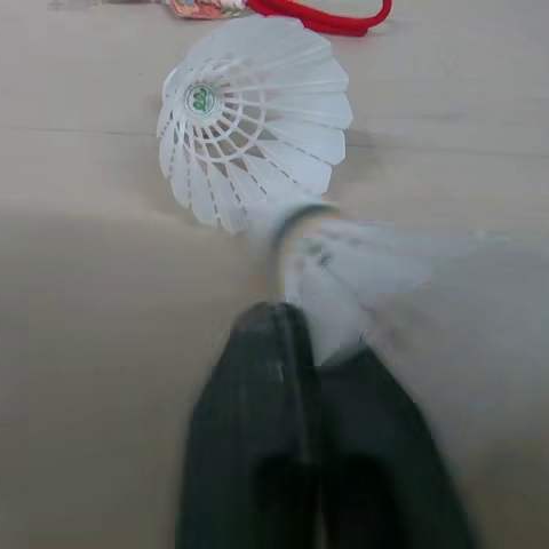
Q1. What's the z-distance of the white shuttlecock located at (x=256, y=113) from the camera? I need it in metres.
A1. About 0.154m

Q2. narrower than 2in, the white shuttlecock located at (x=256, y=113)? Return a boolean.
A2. False

